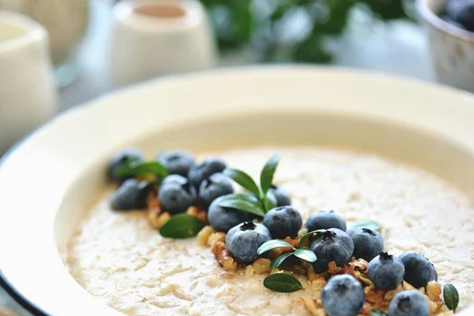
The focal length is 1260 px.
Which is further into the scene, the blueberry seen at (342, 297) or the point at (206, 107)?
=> the point at (206, 107)
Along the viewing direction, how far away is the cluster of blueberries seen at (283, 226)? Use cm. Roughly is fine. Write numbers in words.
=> forty-seven centimetres
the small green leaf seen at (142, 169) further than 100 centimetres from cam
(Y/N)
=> N
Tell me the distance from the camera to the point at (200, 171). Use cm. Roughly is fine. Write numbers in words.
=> fifty-two centimetres
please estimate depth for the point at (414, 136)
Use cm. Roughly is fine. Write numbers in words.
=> fifty-six centimetres
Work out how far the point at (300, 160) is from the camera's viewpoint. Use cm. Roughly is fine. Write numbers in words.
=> fifty-six centimetres
